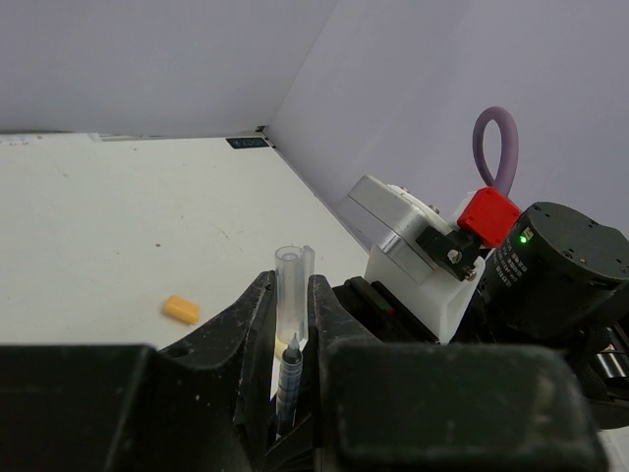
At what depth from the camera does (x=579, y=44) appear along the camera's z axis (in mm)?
558

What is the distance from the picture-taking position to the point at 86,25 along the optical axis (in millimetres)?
503

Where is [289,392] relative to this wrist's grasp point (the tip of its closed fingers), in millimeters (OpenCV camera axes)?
(-3, 52, 23)

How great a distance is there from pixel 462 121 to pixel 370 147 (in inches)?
7.38

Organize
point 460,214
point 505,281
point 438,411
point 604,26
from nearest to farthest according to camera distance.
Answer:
point 438,411 → point 460,214 → point 505,281 → point 604,26

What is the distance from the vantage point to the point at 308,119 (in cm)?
87.2

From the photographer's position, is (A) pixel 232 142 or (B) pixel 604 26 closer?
(B) pixel 604 26

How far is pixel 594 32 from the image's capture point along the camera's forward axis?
545mm

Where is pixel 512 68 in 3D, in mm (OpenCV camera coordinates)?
(331, -276, 616)

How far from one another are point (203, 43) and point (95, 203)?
32.4cm

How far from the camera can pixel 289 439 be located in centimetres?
18.3

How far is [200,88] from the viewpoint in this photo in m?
0.713

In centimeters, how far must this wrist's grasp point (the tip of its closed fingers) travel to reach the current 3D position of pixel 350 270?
57.9

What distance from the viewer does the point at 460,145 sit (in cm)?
69.0

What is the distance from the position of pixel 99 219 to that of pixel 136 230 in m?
0.047

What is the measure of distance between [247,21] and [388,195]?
632 millimetres

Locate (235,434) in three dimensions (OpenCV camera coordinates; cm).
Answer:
(-1.3, 3.4, 6.7)

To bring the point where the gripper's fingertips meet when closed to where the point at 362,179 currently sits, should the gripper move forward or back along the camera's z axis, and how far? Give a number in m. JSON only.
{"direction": "forward", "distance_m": 0.026}

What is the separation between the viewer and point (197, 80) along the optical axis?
2.269ft

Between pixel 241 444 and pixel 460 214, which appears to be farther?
pixel 460 214

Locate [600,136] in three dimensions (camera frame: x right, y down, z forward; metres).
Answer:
(0.435, -0.154, 0.567)

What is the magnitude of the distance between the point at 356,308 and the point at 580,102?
0.593 meters

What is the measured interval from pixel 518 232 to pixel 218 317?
0.170 m

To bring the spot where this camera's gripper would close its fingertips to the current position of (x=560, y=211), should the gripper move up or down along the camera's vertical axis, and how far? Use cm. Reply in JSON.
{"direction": "up", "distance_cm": 3.2}

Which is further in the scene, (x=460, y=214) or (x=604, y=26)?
(x=604, y=26)

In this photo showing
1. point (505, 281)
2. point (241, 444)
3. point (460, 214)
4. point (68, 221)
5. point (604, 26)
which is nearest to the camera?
point (241, 444)

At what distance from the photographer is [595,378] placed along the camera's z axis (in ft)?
0.723
